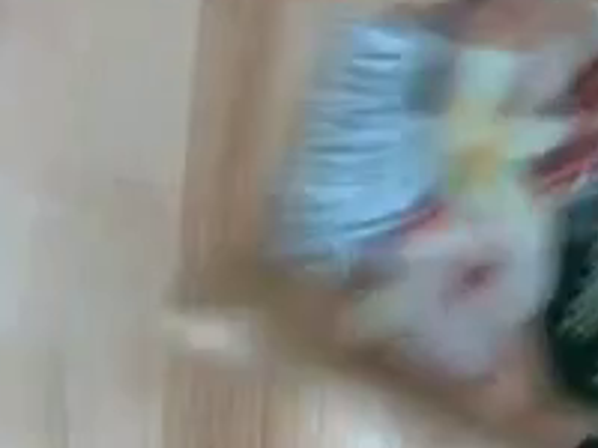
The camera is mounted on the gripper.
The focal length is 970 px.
Q1. What's the depth of the spot at [106, 377] in this frame?
A1. About 20 centimetres

Q2. Checking: how far is the spot at [234, 362] from my camera right now?
A2. About 20 centimetres

Q3. how far away is the spot at [267, 180] from the camera in this shot
A3. About 21 centimetres

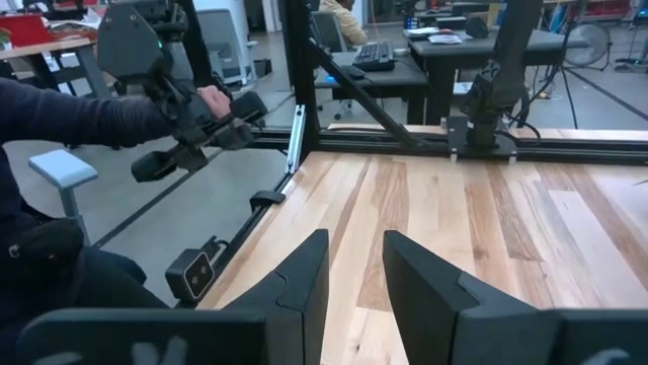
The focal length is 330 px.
Q4. What's the depth of the spot at [118, 201] in this frame?
A4. About 235 centimetres

Q5. Checking: how far is the spot at [295, 271] from my camera right now?
A5. About 7 centimetres

Q6. how far away is the spot at [102, 168] from the camera in this shot
A6. About 286 centimetres

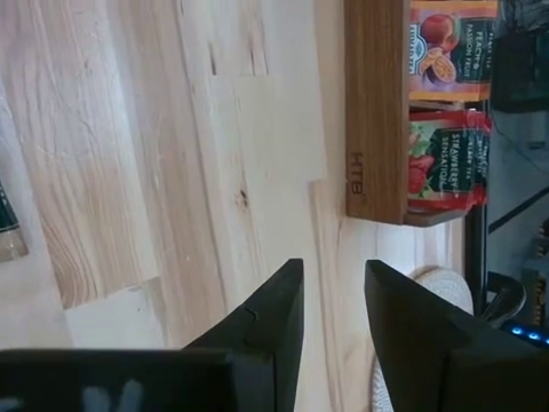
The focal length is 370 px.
Q7. What's the depth of the spot at [79, 299] in this frame?
A7. About 17 centimetres

Q8. Checking: how far is the spot at [498, 175] from my camera right now?
A8. About 264 centimetres

Q9. how far away is the spot at [245, 132] from the camera in this shot
A9. About 22 centimetres

